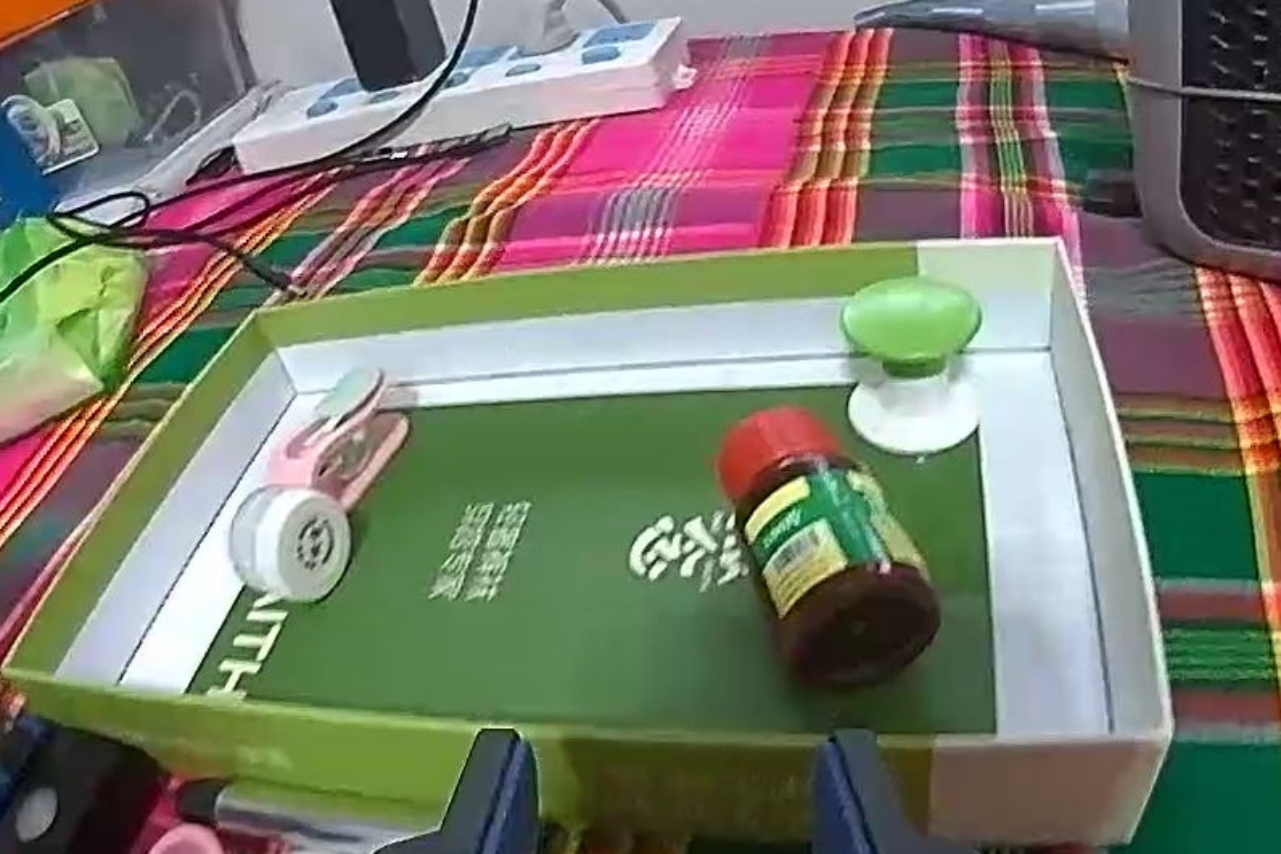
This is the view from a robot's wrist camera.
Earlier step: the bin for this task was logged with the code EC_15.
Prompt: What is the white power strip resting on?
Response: The power strip is resting on a colourful striped cloth.

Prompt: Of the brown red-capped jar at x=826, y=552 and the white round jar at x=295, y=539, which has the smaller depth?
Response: The brown red-capped jar

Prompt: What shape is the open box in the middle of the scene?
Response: The open box is rectangular with shallow sides.

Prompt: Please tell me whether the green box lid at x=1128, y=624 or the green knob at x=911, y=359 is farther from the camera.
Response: The green knob

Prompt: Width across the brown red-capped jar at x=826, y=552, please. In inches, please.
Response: Roughly 1 in

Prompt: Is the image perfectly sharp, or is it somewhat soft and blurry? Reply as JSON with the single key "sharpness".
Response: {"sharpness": "somewhat soft and blurry"}

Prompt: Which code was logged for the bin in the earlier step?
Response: The bin was logged with the code EC_15.

